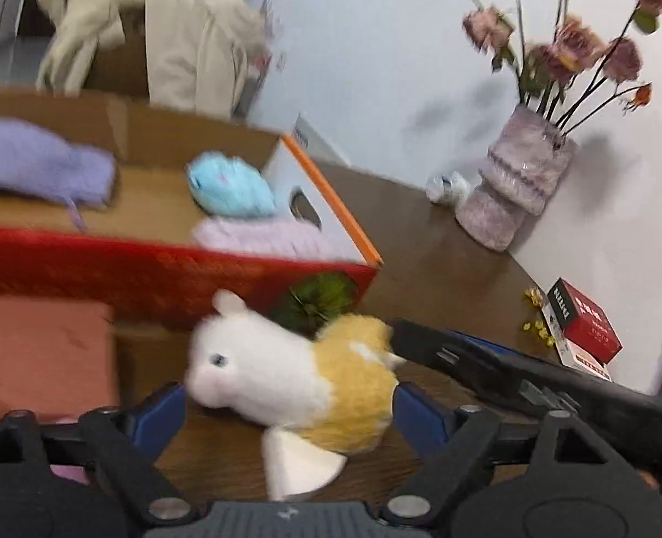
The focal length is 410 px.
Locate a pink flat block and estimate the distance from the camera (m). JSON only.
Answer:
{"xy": [18, 354], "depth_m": 0.146}

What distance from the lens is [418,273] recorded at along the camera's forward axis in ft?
1.521

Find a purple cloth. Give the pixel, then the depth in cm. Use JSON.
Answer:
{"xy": [35, 163], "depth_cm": 26.3}

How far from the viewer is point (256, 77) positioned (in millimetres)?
1785

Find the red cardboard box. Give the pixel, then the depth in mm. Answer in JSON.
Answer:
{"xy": [118, 272], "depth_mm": 195}

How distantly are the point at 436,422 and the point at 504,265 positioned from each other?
597 millimetres

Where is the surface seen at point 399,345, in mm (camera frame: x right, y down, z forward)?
(34, 37, 198)

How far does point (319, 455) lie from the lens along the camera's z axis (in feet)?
0.653

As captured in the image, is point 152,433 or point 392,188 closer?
point 152,433

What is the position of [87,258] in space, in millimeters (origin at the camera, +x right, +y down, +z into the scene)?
(-122, -7, 181)

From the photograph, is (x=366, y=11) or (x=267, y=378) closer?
(x=267, y=378)

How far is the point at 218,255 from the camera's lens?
0.215 meters

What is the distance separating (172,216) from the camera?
0.338m

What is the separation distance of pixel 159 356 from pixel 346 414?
115 millimetres

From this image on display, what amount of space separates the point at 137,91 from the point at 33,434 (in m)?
0.993

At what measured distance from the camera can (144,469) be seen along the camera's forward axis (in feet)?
0.218

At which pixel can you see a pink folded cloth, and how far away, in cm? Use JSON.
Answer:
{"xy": [259, 237], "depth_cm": 29.3}

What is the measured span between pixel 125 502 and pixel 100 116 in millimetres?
379

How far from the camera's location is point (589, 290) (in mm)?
579

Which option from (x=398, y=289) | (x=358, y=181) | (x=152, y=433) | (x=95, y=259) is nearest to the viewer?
(x=152, y=433)

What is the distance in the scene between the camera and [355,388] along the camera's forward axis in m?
0.199
